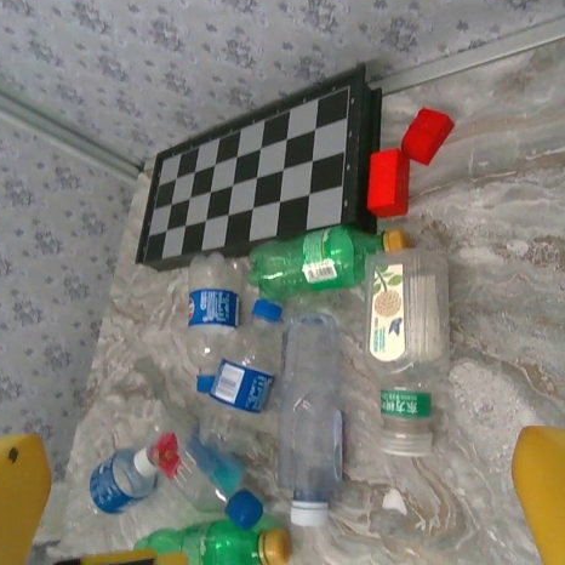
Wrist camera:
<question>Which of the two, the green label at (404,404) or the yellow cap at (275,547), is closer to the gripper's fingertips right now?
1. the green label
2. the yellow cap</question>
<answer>1.</answer>
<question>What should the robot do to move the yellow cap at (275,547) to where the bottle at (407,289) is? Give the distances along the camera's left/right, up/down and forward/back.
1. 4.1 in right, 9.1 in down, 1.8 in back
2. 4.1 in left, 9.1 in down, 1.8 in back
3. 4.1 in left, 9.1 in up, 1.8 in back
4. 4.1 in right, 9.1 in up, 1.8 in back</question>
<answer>4.</answer>
